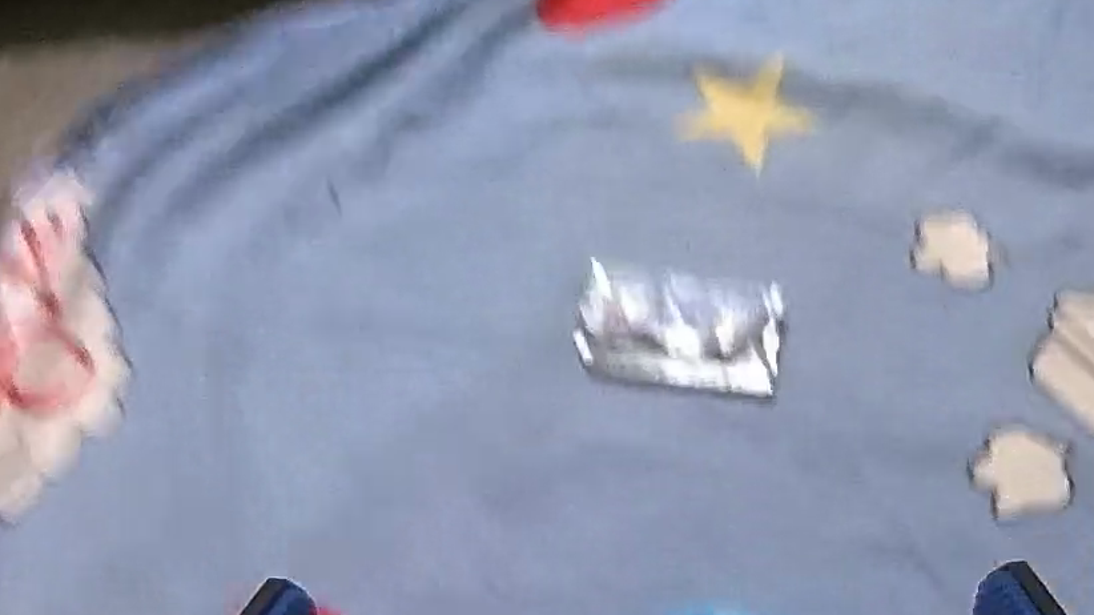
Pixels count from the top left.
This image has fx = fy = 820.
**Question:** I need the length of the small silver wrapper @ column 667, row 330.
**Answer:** 0.062 m.

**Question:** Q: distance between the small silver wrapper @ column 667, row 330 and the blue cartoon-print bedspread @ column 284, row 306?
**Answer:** 0.127 m.

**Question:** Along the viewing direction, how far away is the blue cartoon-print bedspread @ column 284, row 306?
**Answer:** 0.253 m.

